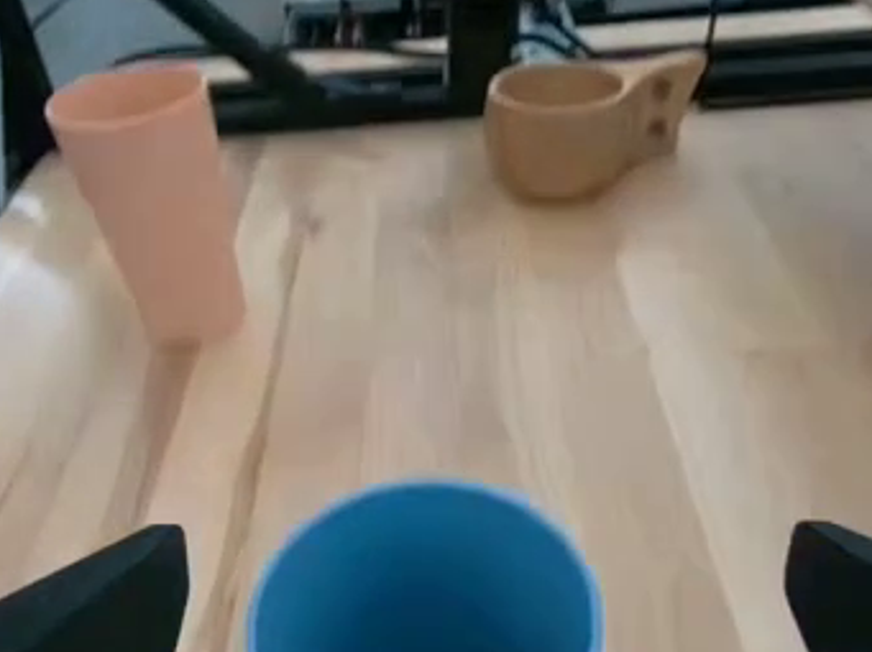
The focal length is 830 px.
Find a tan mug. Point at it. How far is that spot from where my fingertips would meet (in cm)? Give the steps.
Where the fingertips would meet: at (485, 557), depth ≈ 10.9 cm
Tan mug: at (581, 116), depth ≈ 49.1 cm
Forward = object depth - fingertip depth = 49.1 - 10.9 = 38.2 cm
Right of the fingertips ≈ 9.5 cm
Down from the fingertips ≈ -19.7 cm
Straight-line distance = sqrt(forward^2 + right^2 + down^2) = sqrt(38.2^2 + 9.5^2 + (-19.7)^2) = 44.0 cm
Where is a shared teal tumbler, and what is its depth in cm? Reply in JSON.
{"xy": [428, 599], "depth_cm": 24.2}
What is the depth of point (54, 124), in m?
0.370
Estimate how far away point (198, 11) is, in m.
0.593
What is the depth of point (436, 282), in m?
0.480
